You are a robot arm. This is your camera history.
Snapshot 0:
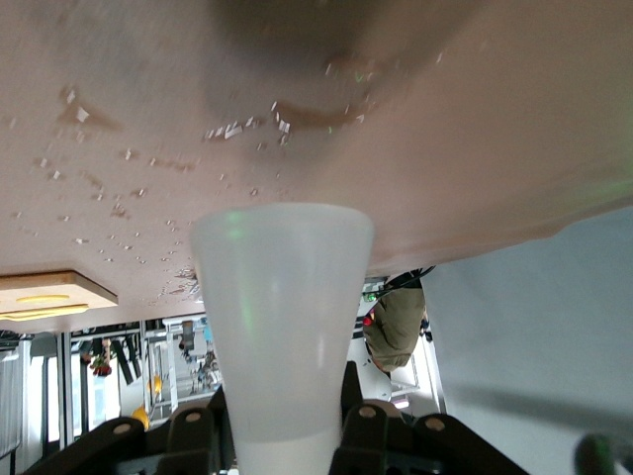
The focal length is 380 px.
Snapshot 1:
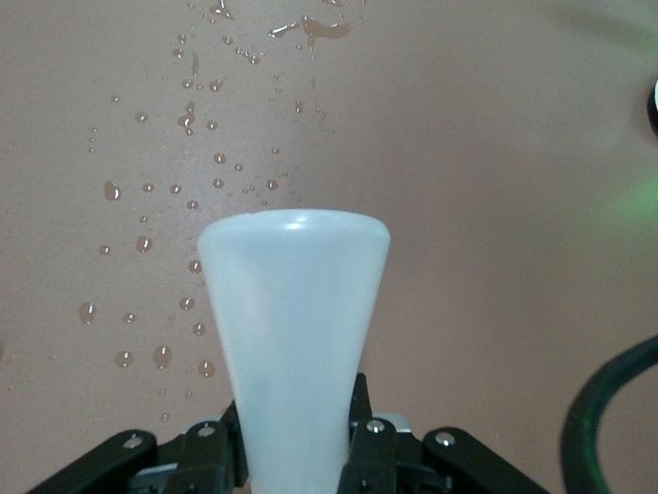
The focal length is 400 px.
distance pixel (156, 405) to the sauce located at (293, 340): 20 cm.
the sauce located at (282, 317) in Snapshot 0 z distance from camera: 13 cm.
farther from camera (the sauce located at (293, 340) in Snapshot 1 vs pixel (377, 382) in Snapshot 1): Pixel (377, 382) in Snapshot 1.
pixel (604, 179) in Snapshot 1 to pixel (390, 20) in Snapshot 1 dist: 28 cm.
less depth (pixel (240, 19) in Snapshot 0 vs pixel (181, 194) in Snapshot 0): Pixel (240, 19) in Snapshot 0.
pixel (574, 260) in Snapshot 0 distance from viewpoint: 133 cm.
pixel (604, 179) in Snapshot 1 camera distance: 42 cm.
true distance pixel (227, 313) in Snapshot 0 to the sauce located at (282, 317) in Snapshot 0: 2 cm.
